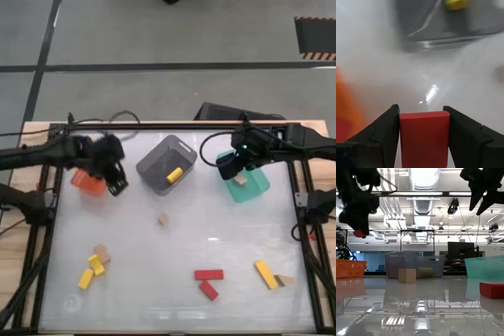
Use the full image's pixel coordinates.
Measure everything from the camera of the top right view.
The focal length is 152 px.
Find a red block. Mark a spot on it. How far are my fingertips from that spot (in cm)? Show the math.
Where the fingertips would meet: at (422, 111), depth: about 11.0 cm
Red block: at (424, 137), depth: about 8.4 cm
Ahead = object depth - fingertip depth = 8.4 - 11.0 = -2.6 cm
Right of the fingertips: about -0.1 cm
Down from the fingertips: about 1.0 cm
Distance = sqrt(ahead^2 + right^2 + down^2) = sqrt((-2.6)^2 + (-0.1)^2 + 1.0^2) = 2.8 cm
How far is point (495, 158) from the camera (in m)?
0.051
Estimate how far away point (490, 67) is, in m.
0.251
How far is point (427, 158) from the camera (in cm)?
8.6
